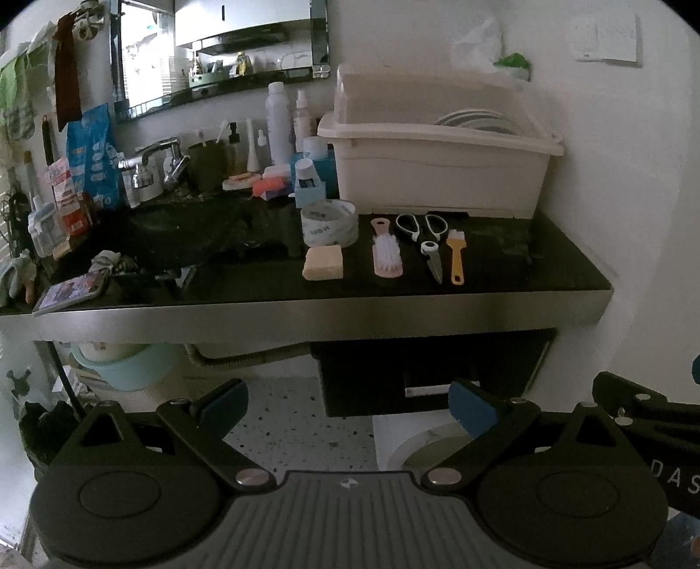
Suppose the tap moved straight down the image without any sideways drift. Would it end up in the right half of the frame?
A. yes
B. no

B.

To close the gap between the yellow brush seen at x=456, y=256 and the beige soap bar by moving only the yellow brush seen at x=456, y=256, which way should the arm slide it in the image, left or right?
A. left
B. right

A.

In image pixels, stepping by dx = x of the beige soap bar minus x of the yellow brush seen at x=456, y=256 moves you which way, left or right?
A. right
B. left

B.

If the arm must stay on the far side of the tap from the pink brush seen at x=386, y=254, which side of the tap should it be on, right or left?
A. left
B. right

A.

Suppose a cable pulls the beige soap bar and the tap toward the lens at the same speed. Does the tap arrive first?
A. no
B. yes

A.

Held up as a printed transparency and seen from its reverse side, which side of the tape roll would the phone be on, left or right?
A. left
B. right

B.

